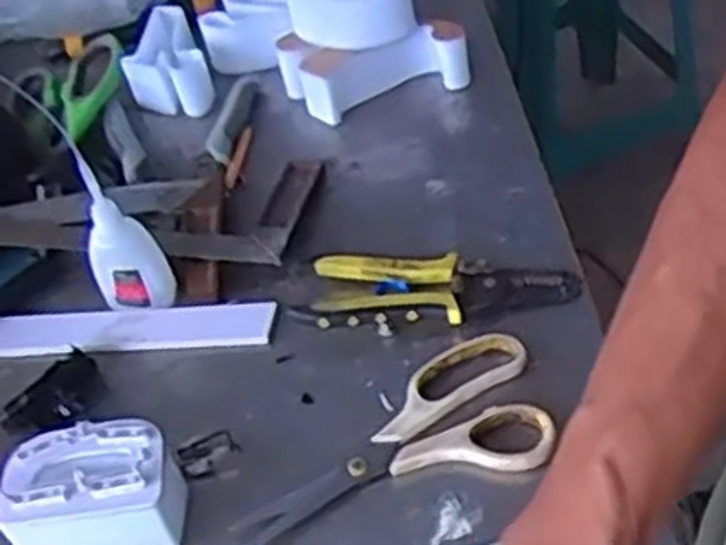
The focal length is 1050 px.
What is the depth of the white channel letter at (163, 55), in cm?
81.5
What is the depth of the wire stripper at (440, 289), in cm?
65.4
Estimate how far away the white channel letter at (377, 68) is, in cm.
79.3
